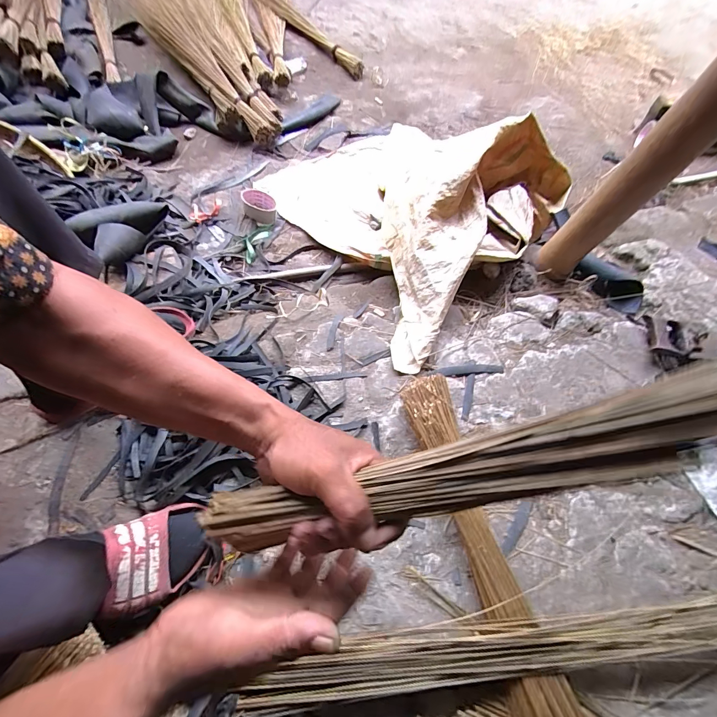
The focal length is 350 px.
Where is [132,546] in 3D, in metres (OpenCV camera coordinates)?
(-0.294, 0.244, 0.455)

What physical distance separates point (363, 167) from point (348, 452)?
0.941 meters

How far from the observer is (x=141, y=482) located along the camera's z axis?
54.8 centimetres

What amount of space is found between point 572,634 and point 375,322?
551mm

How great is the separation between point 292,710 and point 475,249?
760mm

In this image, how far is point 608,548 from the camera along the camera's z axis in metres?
0.544

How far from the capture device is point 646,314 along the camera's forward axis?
2.403 feet

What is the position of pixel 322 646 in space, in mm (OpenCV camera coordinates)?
(-22, 175, 213)

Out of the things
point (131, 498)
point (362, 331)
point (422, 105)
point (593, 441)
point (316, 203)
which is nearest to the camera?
point (593, 441)

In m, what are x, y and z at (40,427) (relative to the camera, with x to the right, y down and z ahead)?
(-0.502, 0.109, 0.553)

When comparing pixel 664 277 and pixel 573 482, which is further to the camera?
pixel 664 277

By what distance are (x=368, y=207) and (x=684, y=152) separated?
620mm

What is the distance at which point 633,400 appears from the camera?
0.727 ft

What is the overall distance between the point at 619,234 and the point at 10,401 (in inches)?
50.45

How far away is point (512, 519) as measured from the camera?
555 millimetres

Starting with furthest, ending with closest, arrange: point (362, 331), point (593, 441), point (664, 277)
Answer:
point (664, 277), point (362, 331), point (593, 441)

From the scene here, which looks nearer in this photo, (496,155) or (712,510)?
(712,510)

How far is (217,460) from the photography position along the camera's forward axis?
54.4 cm

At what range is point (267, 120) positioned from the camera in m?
0.987

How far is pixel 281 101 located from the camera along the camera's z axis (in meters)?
1.122

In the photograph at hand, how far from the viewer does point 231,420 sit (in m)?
0.288

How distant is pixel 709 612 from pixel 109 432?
3.019ft

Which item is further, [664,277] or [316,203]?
[316,203]
